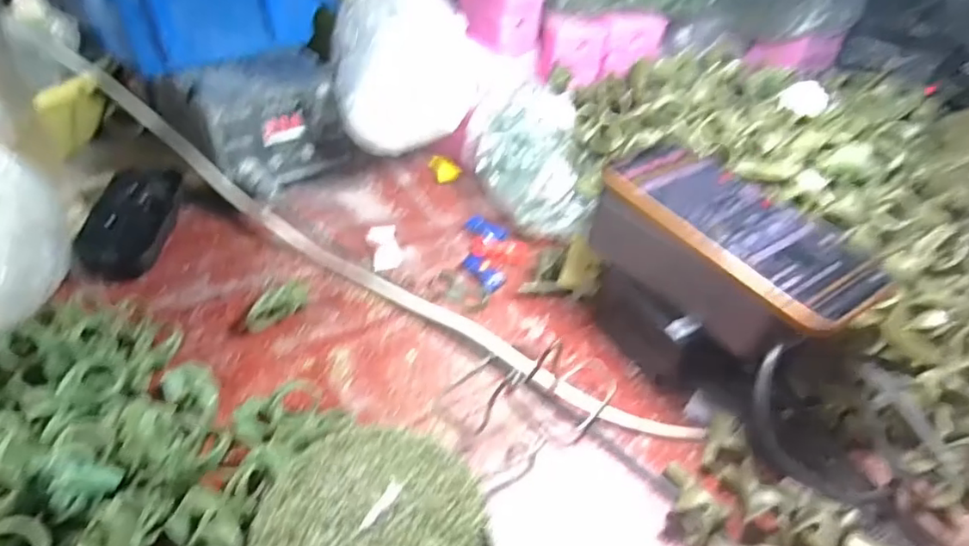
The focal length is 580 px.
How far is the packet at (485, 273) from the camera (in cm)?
43.7
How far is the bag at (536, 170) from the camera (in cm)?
47.9
